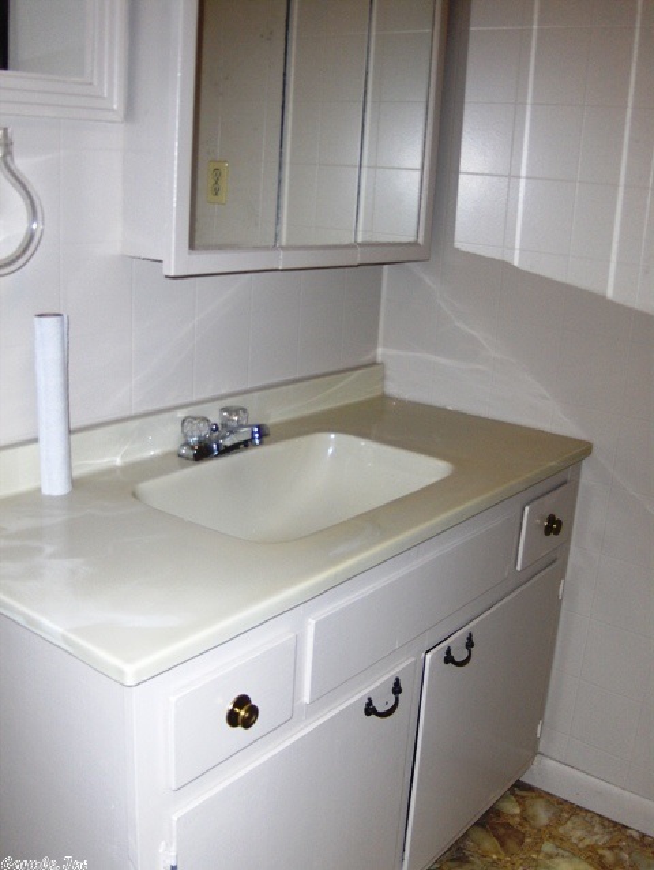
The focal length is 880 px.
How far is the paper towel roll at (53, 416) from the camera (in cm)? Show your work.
Edges: (49, 313), (55, 496)
True size ≈ 28.0 cm
Size in the image = sqrt((55 - 49)^2 + (496 - 313)^2) = 183 px
Depth = focal length * true size / size in the image = 880 * 28.0 / 183 = 134.6 cm
